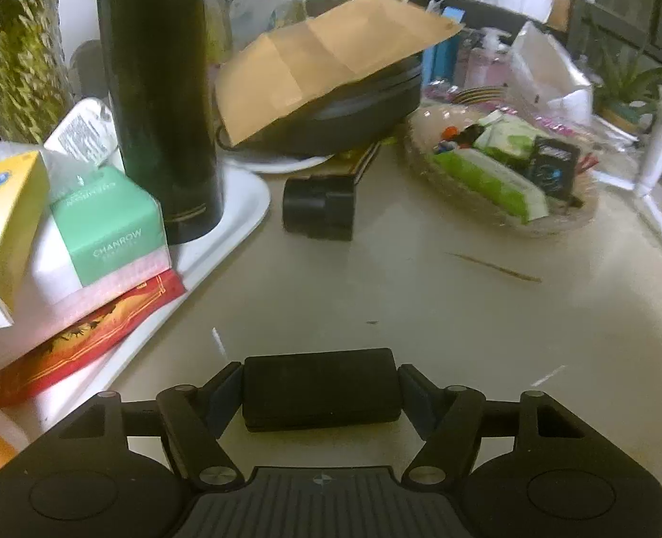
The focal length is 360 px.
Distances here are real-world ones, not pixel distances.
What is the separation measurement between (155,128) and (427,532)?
21.8cm

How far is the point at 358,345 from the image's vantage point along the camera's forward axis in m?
0.186

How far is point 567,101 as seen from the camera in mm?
412

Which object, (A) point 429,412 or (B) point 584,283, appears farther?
(B) point 584,283

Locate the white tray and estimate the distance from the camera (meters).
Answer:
(249, 201), 0.251 meters

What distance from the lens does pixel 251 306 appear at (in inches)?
7.90

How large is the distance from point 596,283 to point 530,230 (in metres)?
0.075

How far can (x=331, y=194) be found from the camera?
0.223 metres

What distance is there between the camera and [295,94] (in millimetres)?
229

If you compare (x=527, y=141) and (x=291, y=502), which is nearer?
(x=291, y=502)

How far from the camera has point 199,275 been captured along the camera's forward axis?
0.621ft

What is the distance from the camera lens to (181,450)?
0.208 ft

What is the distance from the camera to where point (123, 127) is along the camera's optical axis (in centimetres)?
17.3

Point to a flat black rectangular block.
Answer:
(320,389)

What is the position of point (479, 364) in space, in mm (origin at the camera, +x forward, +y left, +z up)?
(179, -83, -52)

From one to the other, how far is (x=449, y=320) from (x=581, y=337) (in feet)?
0.335

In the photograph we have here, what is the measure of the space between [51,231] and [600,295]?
374mm

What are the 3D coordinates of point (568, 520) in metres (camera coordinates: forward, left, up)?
(0.038, -0.041, -0.042)

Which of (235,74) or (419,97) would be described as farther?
(419,97)
